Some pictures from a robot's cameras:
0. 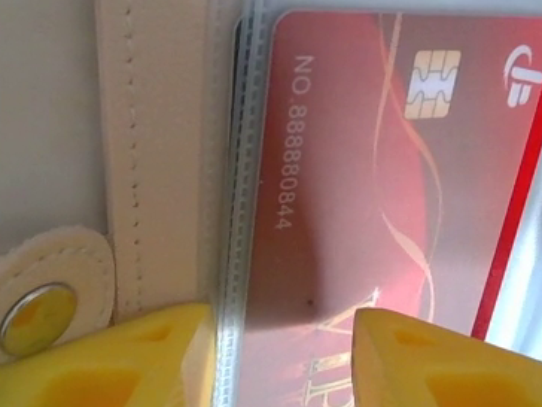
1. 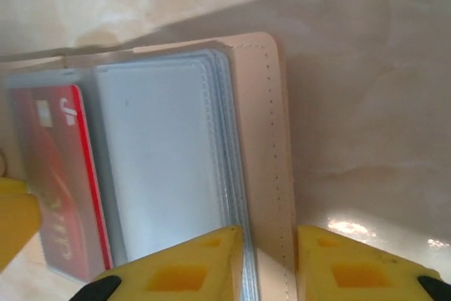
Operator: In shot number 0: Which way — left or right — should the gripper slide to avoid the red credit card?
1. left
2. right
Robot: 1. left
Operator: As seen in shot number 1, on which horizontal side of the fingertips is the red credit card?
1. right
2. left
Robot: 2. left
